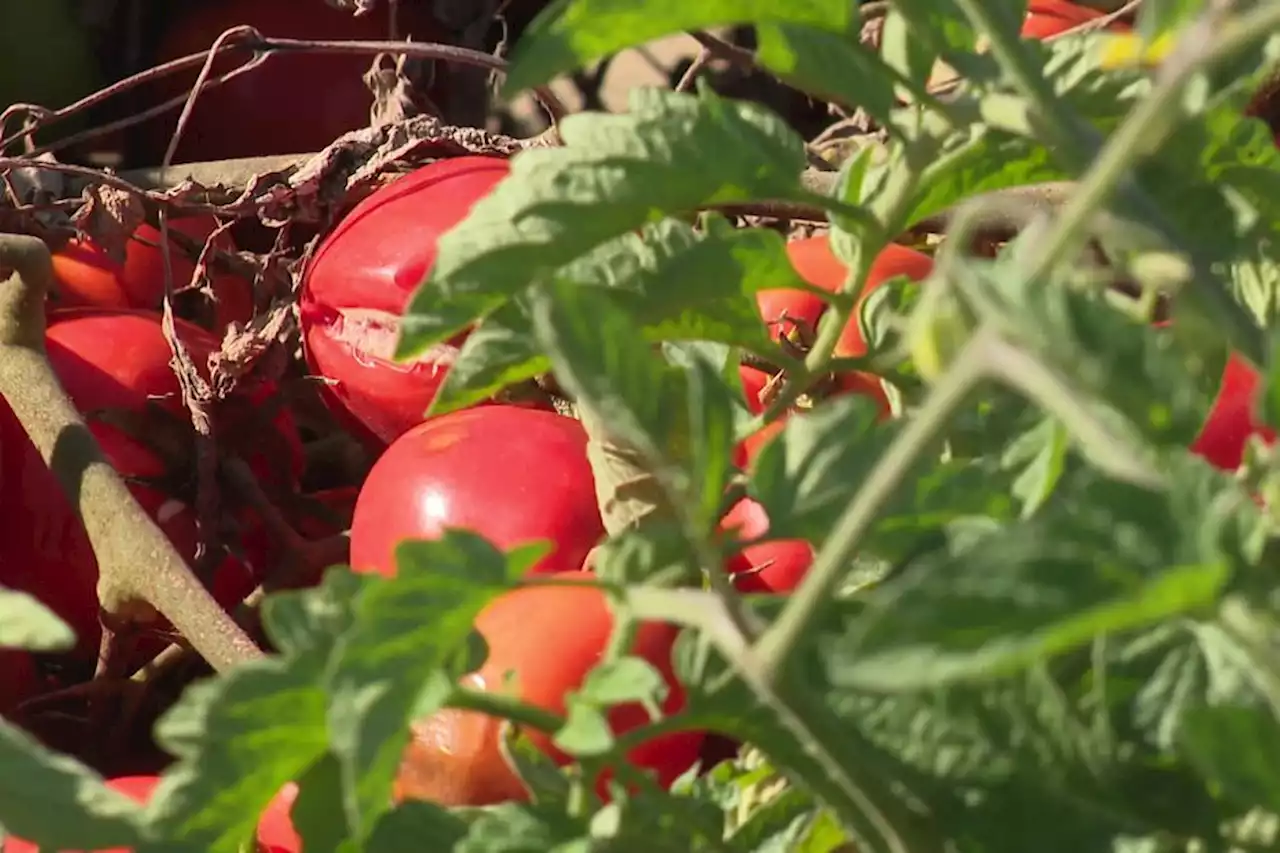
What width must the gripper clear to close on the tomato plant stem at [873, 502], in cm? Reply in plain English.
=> About 0.6 cm.
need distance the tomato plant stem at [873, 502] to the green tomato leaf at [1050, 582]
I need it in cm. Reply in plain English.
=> Estimated: 4.0 cm.
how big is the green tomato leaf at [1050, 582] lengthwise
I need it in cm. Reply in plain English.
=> About 9.1 cm, I think.
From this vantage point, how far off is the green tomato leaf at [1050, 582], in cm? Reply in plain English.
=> Roughly 52.7 cm from the viewpoint.
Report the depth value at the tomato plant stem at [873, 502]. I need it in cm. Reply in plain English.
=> 53.8 cm from the camera.
